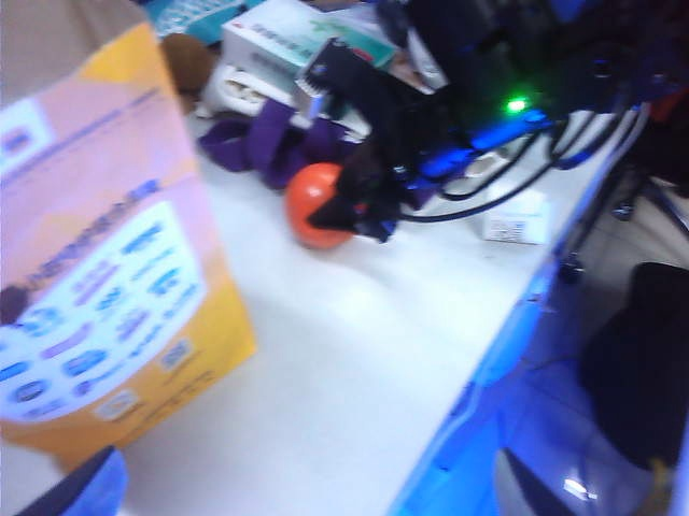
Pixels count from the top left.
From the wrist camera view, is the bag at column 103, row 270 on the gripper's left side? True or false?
True

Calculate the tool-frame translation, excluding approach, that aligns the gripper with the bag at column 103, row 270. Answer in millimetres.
103 mm left; 31 mm down

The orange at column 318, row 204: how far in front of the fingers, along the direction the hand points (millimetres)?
Approximately 323 mm

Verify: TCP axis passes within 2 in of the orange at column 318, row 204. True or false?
False

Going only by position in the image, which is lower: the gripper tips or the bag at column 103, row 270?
The gripper tips

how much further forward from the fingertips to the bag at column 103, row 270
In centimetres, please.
Approximately 12.3 cm

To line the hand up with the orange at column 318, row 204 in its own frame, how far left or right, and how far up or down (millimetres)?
24 mm left; 82 mm down

